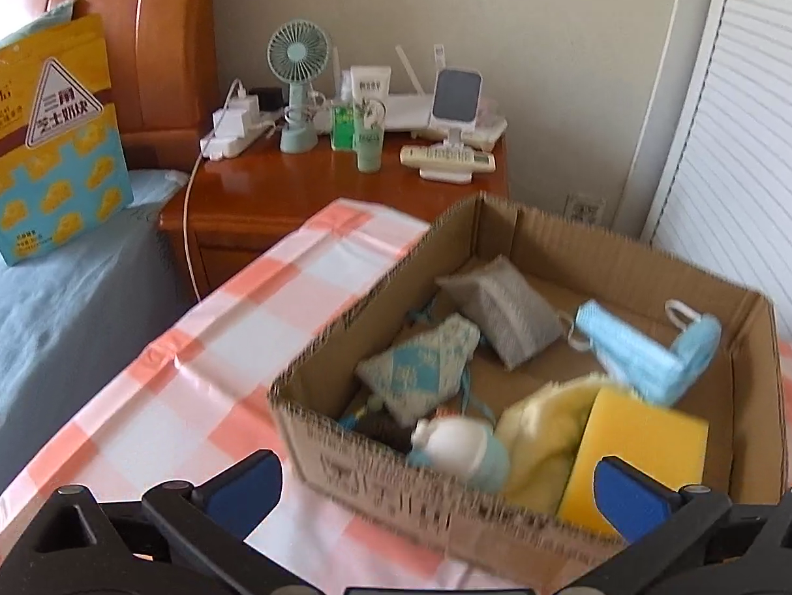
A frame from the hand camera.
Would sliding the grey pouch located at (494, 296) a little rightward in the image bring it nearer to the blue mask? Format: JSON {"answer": "yes"}
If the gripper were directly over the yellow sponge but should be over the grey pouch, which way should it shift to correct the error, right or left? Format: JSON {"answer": "left"}
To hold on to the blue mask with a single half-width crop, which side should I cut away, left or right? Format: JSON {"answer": "left"}
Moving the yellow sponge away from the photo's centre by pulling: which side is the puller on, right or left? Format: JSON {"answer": "right"}
